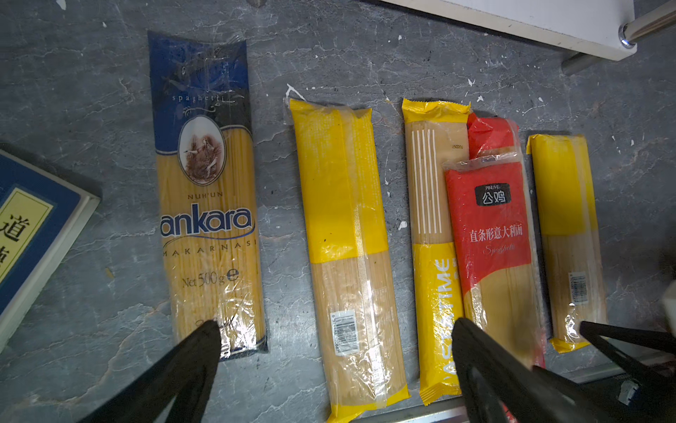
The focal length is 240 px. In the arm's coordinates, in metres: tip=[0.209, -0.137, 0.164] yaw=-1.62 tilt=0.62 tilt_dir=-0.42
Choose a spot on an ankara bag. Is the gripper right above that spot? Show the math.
Ankara bag: at (208, 220)
Where the gripper would land: (297, 271)
Offset right in the picture ≈ -0.078 m
Offset up in the picture ≈ 0.048 m
Picture right, in the arm's axes = (cos(yaw), sin(yaw)) = (cos(-1.62), sin(-1.62)) = (-0.049, -0.999)
Picture up, in the arm's axes = (-sin(yaw), cos(yaw)) = (0.999, -0.049)
Move = offset right · picture right + offset up · picture up = -0.078 · (-0.049, -0.999) + 0.048 · (0.999, -0.049) = (0.052, 0.076) m
New position = tip + move = (0.209, -0.137) + (0.052, 0.076) = (0.261, -0.061) m
Length of the move = √(0.052² + 0.076²) = 0.092 m
Lined up (within 0.02 m)? 0.092 ≥ 0.02, so no
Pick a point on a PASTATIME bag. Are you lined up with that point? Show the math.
PASTATIME bag: at (432, 204)
Where the gripper would land: (297, 271)
Offset right in the picture ≈ 0.144 m
Offset up in the picture ≈ 0.064 m
Picture right, in the arm's axes = (cos(yaw), sin(yaw)) = (cos(-1.62), sin(-1.62)) = (-0.049, -0.999)
Picture up, in the arm's axes = (-sin(yaw), cos(yaw)) = (0.999, -0.049)
Move = offset right · picture right + offset up · picture up = 0.144 · (-0.049, -0.999) + 0.064 · (0.999, -0.049) = (0.057, -0.147) m
New position = tip + move = (0.209, -0.137) + (0.057, -0.147) = (0.266, -0.284) m
Length of the move = √(0.057² + (-0.147)²) = 0.158 m
Lined up (within 0.02 m)? 0.158 ≥ 0.02, so no
